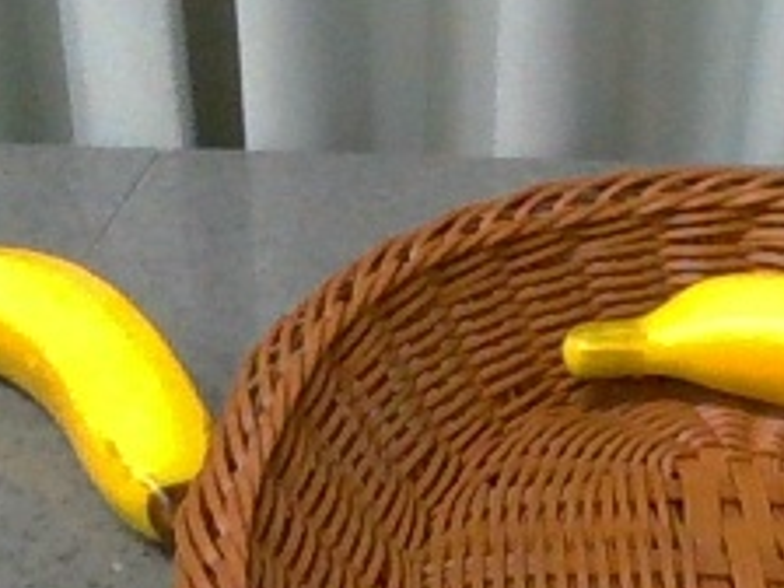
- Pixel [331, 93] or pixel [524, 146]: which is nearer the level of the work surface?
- pixel [524, 146]
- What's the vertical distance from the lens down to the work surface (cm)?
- 22.8 centimeters
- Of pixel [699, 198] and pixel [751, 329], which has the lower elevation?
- pixel [751, 329]
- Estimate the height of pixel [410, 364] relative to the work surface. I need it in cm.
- 4.1 centimeters
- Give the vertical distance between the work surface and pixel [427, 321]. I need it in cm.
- 4.8 centimeters
